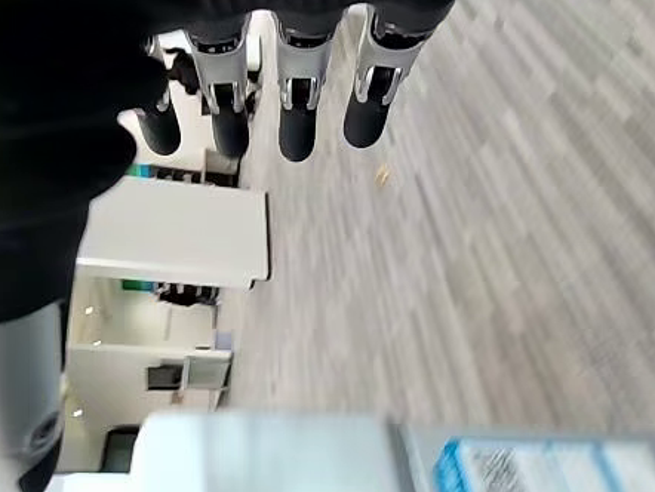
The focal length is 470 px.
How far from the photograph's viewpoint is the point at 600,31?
1020 millimetres

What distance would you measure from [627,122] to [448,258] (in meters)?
0.554

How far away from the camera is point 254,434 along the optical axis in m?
0.255

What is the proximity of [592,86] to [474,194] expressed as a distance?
366mm

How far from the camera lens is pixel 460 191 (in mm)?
1377

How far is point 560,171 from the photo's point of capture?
105.0 cm

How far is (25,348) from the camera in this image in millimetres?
74

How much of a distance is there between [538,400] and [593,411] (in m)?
0.126

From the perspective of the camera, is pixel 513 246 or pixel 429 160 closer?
pixel 513 246

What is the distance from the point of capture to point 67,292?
0.257ft

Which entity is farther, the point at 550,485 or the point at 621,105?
the point at 621,105

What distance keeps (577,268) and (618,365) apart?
0.633ft

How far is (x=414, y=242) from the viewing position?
5.209ft

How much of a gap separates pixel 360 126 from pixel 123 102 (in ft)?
0.390

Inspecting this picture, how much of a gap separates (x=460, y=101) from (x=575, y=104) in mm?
440

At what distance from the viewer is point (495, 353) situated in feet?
3.753

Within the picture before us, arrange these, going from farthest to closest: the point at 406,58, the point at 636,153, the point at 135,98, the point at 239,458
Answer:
the point at 636,153
the point at 239,458
the point at 406,58
the point at 135,98

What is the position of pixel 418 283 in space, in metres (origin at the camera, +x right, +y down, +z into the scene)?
(0.280, 0.121, 1.518)

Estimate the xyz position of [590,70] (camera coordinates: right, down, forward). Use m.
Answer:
(0.503, -0.338, 1.026)

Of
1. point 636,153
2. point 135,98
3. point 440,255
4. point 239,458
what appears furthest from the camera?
point 440,255

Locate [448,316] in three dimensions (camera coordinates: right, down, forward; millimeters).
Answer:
(329, 198, 1348)

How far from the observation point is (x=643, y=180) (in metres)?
0.882

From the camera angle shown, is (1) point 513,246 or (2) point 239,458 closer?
(2) point 239,458
